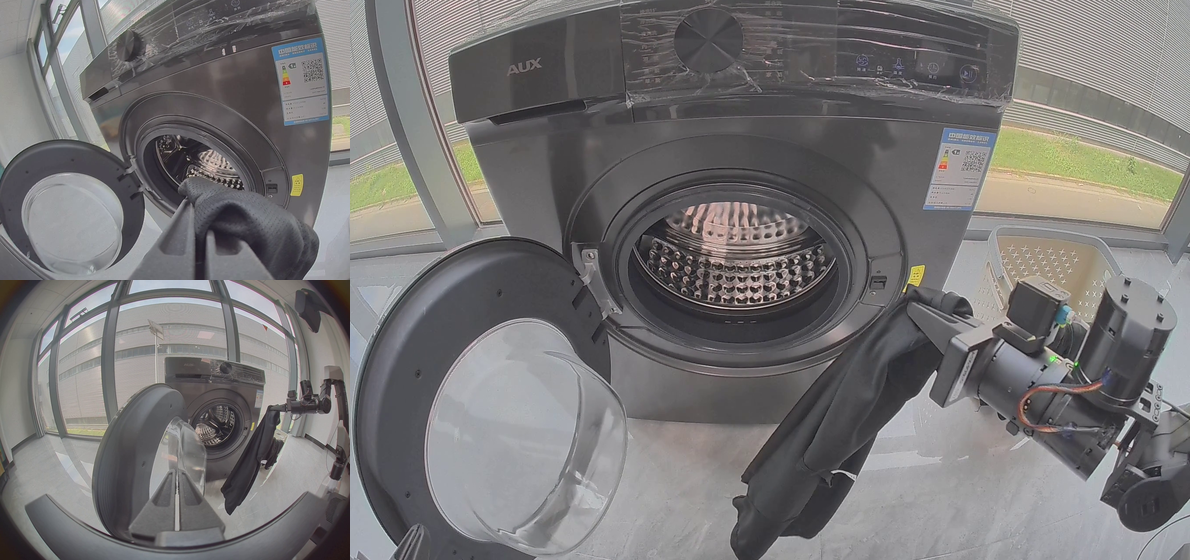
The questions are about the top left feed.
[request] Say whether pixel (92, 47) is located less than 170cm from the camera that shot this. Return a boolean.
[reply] True
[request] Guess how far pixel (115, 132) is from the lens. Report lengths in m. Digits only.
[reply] 0.417
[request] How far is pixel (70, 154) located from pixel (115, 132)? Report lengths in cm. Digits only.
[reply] 13.5
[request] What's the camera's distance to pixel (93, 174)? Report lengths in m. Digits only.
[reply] 0.387
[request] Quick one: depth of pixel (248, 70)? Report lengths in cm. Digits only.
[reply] 16.3
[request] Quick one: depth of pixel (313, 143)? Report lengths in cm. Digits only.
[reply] 15.9
